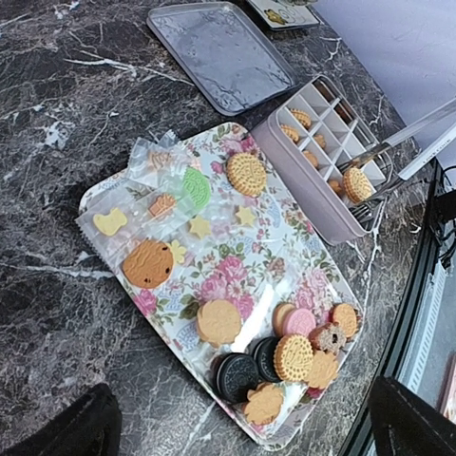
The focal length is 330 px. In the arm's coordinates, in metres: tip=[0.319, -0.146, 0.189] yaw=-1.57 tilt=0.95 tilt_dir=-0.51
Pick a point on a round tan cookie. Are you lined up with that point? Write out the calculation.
Round tan cookie: at (148, 265)
Spot straight below the gripper: (119, 369)
Gap right in the image ≈ 0.016 m
Gap up in the image ≈ 0.085 m
Image right, in the arm's axes = (cos(yaw), sin(yaw)) = (cos(-1.57), sin(-1.57)) = (0.001, -1.000)
Image up, in the arm's axes = (-sin(yaw), cos(yaw)) = (1.000, 0.001)
Move = gap right × image right + gap up × image up = 0.016 × (0.001, -1.000) + 0.085 × (1.000, 0.001) = (0.085, -0.016) m
Goal = tip + move = (0.319, -0.146) + (0.085, -0.016) = (0.404, -0.162) m
Distance to move = √(0.085² + (-0.016)²) = 0.086 m
Lined up (within 0.02 m)? 0.086 ≥ 0.02, so no
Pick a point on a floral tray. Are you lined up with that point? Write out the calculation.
Floral tray: at (258, 266)
Spot straight below the gripper: (119, 369)
Gap right in the image ≈ 0.132 m
Gap up in the image ≈ 0.102 m
Image right, in the arm's axes = (cos(yaw), sin(yaw)) = (cos(-1.57), sin(-1.57)) = (0.001, -1.000)
Image up, in the arm's axes = (-sin(yaw), cos(yaw)) = (1.000, 0.001)
Move = gap right × image right + gap up × image up = 0.132 × (0.001, -1.000) + 0.102 × (1.000, 0.001) = (0.102, -0.132) m
Goal = tip + move = (0.319, -0.146) + (0.102, -0.132) = (0.421, -0.278) m
Distance to move = √(0.102² + (-0.132)²) = 0.167 m
Lined up (within 0.02 m)? 0.167 ≥ 0.02, so no
